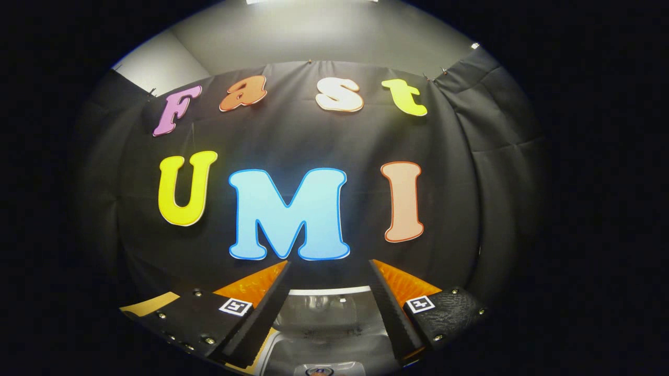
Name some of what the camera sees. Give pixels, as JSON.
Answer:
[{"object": "garbage bin", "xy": [324, 318]}]

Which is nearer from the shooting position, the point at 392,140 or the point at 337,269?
the point at 337,269

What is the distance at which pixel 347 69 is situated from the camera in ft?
2.00

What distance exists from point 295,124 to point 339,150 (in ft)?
0.62

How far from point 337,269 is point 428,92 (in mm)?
1007

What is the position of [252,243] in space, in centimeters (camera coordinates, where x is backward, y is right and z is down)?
(-42.5, -22.7, 17.1)

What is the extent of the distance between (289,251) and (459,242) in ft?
2.02

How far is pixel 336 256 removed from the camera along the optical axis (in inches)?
17.49

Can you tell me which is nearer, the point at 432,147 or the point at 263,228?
the point at 263,228

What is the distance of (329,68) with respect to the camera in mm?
604

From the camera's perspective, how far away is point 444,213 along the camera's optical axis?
503 millimetres

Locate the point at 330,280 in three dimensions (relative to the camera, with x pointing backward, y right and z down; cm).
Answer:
(-43.3, -0.3, 30.0)

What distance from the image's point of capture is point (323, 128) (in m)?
0.53

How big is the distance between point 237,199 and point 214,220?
0.380 feet

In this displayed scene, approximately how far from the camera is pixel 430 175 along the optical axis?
53.0 centimetres

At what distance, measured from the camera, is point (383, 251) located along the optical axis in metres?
0.47

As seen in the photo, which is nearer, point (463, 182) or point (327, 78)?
point (463, 182)

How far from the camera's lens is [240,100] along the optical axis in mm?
515
